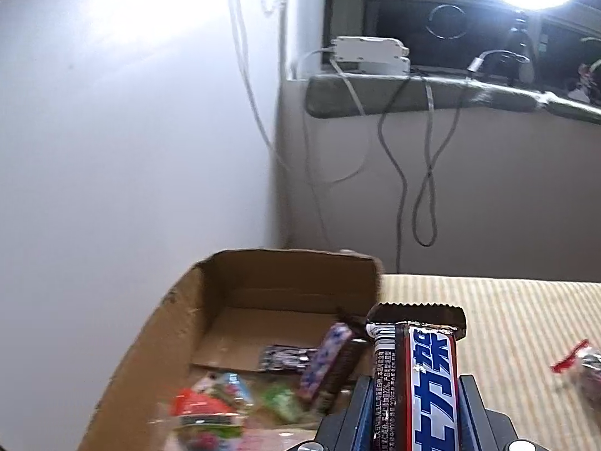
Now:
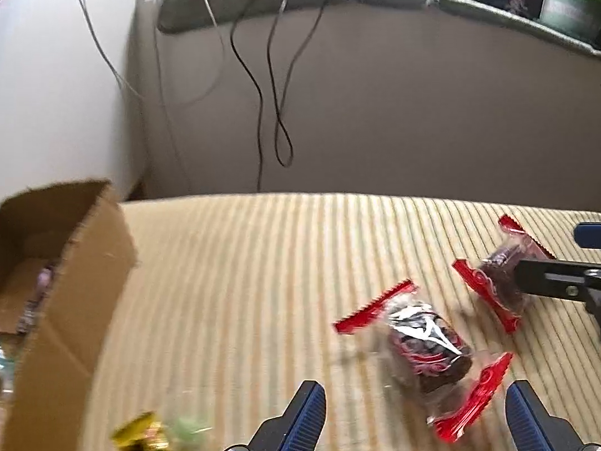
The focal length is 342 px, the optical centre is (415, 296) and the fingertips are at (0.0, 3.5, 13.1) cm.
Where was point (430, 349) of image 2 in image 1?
out of view
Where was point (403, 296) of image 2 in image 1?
[585, 349]
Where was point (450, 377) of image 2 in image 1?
out of view
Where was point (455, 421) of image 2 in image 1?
out of view
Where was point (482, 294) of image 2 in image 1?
out of view
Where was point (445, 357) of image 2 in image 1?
out of view
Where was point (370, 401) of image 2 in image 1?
[576, 412]
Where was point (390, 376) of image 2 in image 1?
[585, 397]
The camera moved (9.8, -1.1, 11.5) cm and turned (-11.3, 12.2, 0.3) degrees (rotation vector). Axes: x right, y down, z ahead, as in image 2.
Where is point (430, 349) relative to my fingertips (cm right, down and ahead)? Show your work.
Match in image 1: out of view, so can't triangulate
Estimated depth: about 15.7 cm
Right of the camera = (x - centre x) * depth / focal length = (430 - 415) * 15.7 / 342 = 0.7 cm
Down from the camera = (y - centre y) * depth / focal length = (349 - 296) * 15.7 / 342 = 2.4 cm
Offset = (right, down, depth) - fingertips = (0.7, 2.4, 15.7) - (0.0, 3.5, 13.1) = (0.7, -1.1, 2.6) cm
Between the fingers? no
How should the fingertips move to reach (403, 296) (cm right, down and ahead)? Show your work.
Match in image 1: (585, 349)
Lens distortion: too large to triangulate
Estimated depth: about 19.1 cm
Right of the camera = (x - centre x) * depth / focal length = (403 - 415) * 19.1 / 342 = -0.7 cm
Down from the camera = (y - centre y) * depth / focal length = (296 - 296) * 19.1 / 342 = 0.0 cm
Offset = (right, down, depth) - fingertips = (-0.7, 0.0, 19.1) - (0.0, 3.5, 13.1) = (-0.7, -3.5, 6.0) cm
Between the fingers? no
